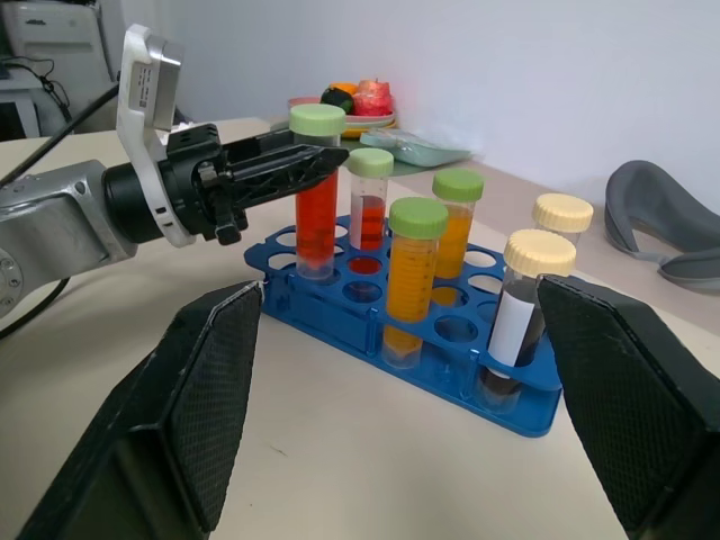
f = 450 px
Query: Calculate the distance from point (236,185) to point (312,486). Measure in centimetres. Answer in a sentence.
Result: The real-world distance between point (236,185) and point (312,486) is approximately 16.5 cm.
Query: Point (312,486) — depth? Measure in centimetres. Answer in a sentence.
Result: Measured from the camera, point (312,486) is 23.1 cm away.
Query: If I'm looking through this camera, how far away is the blue rack at (449,378)? Measure in centimetres. Answer in a sentence.
Result: Measured from the camera, the blue rack at (449,378) is 28.6 cm away.
Query: From where this photo was taken, how far away is point (533,352)? Measure in centimetres. Answer in a sentence.
Result: The scene depth at point (533,352) is 25.2 cm.
Query: What's the range from the camera to point (282,181)? Measure in centimetres. Answer in a sentence.
Result: Point (282,181) sits 25.0 cm from the camera.
Query: I'm wondering how far point (533,352) is from the blue rack at (449,378). Measure in centimetres. Answer in a sentence.
Result: The estimated distance from point (533,352) to the blue rack at (449,378) is 5.8 cm.
Query: Depth to point (66,242), please. Measure in centimetres. Answer in a sentence.
Result: The camera sees point (66,242) at a depth of 23.8 cm.
